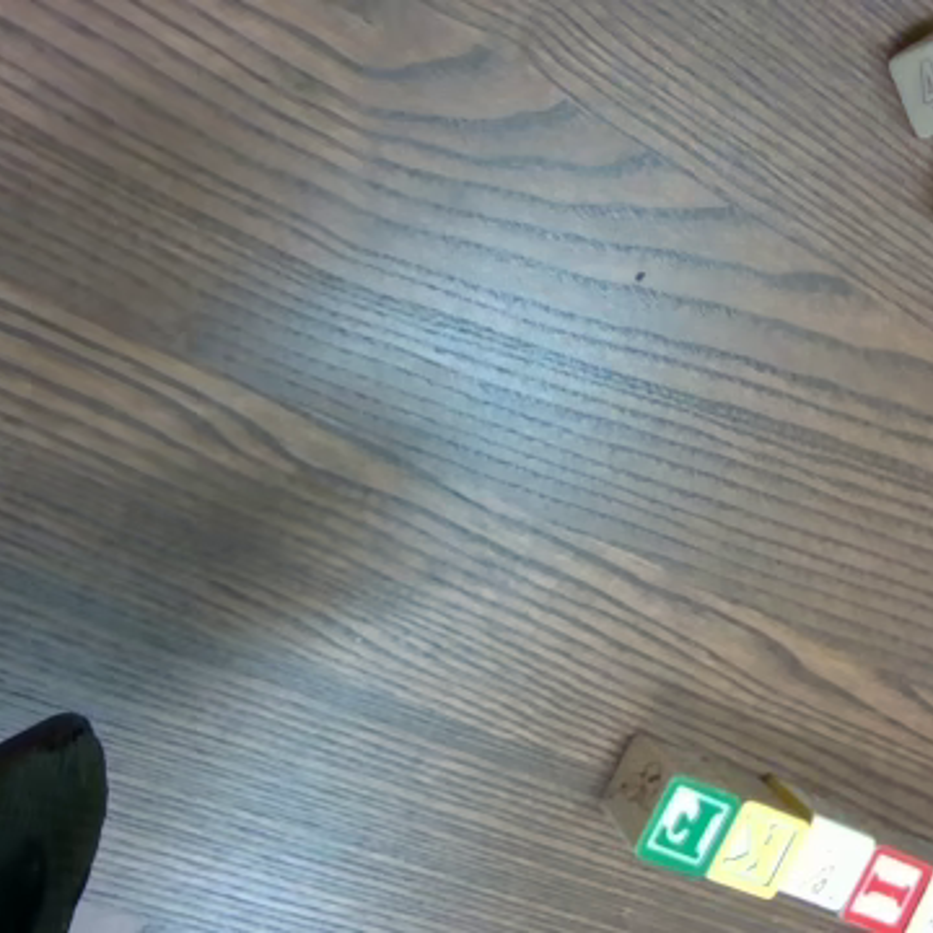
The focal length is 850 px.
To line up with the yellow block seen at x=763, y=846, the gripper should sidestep right.
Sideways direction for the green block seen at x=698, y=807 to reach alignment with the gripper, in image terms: left.
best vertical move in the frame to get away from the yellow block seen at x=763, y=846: up
